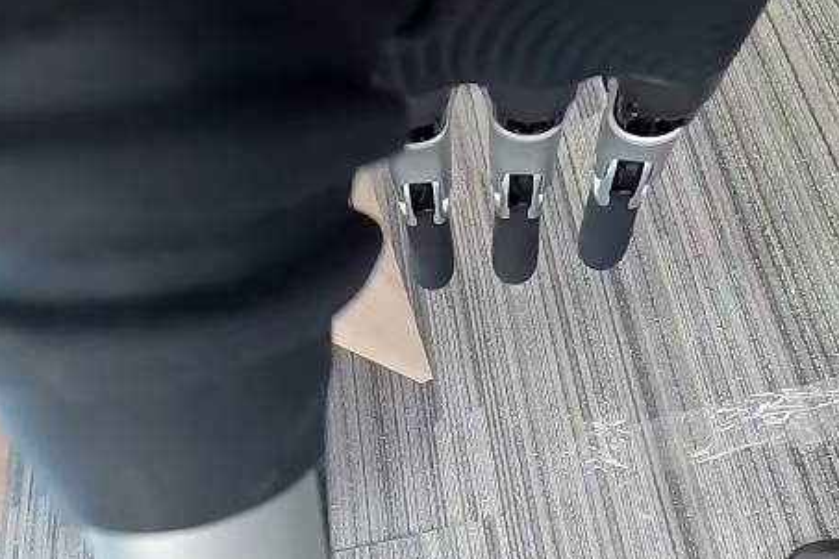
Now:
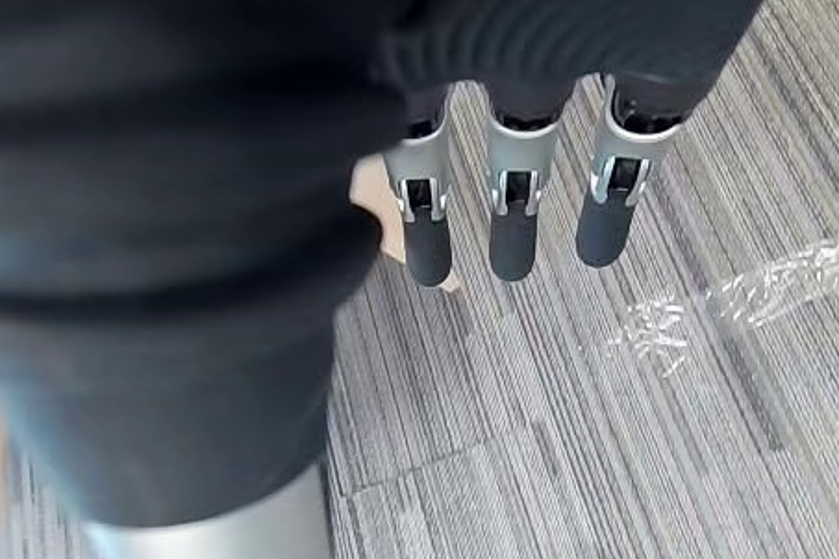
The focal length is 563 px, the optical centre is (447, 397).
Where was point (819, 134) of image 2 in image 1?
[776, 288]
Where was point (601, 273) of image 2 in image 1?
[564, 382]
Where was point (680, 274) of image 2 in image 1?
[634, 400]
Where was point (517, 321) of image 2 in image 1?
[483, 416]
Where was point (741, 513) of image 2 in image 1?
out of view
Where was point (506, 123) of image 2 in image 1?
on the gripper
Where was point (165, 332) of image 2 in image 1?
on the gripper
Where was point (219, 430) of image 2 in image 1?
on the gripper
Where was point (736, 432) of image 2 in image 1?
out of view
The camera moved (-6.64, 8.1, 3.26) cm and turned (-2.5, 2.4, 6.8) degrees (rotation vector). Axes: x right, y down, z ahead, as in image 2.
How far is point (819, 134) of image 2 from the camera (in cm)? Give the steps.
In image 1: (776, 288)
Lens distortion: small
Corrected for the turn = (776, 288) rotated by (2.5, -2.4, -6.8) degrees = (732, 229)
Shift in y = 229 - 134 = 95 px
Pixels from centre = 229 - 397 = -168 px
Depth = (focal length * move down - pixels from centre * move ahead) / shift = (563 * 8.1 - (-168) * 3.26) / 95 = (4560.3 - (-547.68)) / 95 = 5107.98 / 95 = 53.8 cm
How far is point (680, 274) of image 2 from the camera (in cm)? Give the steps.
In image 1: (634, 400)
Lens distortion: small
Corrected for the turn = (634, 400) rotated by (2.5, -2.4, -6.8) degrees = (606, 355)
Shift in y = 355 - 274 = 81 px
Pixels from centre = 355 - 397 = -42 px
Depth = (focal length * move down - pixels from centre * move ahead) / shift = (563 * 8.1 - (-42) * 3.26) / 81 = (4560.3 - (-136.92)) / 81 = 4697.22 / 81 = 58.0 cm
